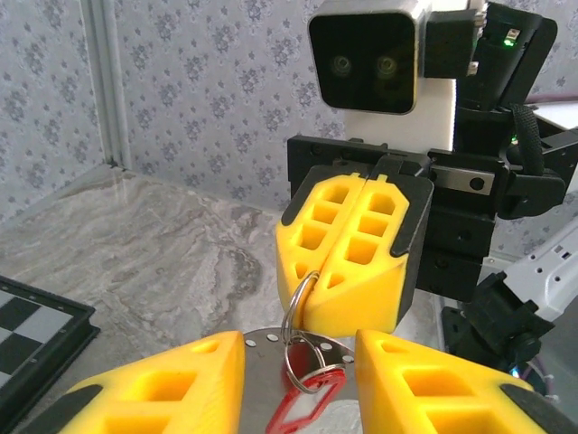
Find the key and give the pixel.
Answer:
(302, 402)

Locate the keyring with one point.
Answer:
(298, 293)

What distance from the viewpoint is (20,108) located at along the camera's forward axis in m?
0.587

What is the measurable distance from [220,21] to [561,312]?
0.682 meters

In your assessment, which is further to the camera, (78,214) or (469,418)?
(78,214)

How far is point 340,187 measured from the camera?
14.6 cm

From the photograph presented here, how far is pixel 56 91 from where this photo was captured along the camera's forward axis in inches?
25.43

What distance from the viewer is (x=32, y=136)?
623mm

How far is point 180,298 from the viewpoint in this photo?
20.26 inches

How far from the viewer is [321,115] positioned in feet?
2.259

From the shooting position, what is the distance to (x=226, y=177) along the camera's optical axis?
81.4 cm

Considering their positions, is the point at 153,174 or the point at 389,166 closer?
the point at 389,166

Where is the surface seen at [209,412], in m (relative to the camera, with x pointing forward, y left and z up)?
(0.059, 0.014, -0.033)

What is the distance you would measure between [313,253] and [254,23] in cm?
62.5

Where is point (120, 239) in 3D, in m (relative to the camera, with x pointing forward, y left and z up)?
(0.596, 0.292, -0.036)

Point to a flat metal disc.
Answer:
(260, 342)

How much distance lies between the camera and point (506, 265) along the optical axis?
2.338 ft

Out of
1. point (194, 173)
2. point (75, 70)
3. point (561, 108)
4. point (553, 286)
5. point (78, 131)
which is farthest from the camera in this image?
point (194, 173)

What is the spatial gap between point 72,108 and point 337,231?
0.755m

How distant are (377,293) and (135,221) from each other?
1.999 feet
